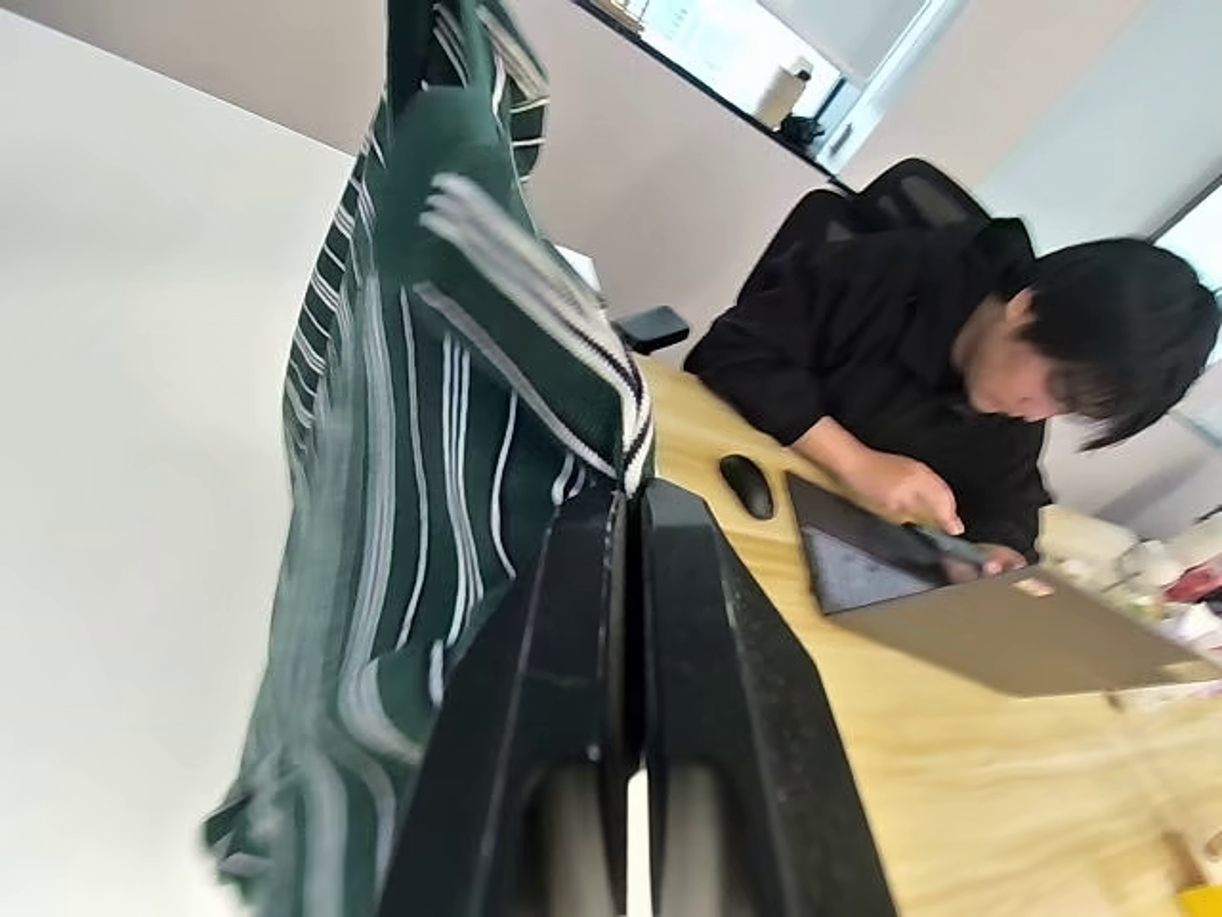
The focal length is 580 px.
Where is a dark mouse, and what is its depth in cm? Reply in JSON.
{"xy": [745, 488], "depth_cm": 72.7}
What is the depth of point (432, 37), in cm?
13.6
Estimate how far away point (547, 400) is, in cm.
10.3
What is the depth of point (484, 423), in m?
0.114
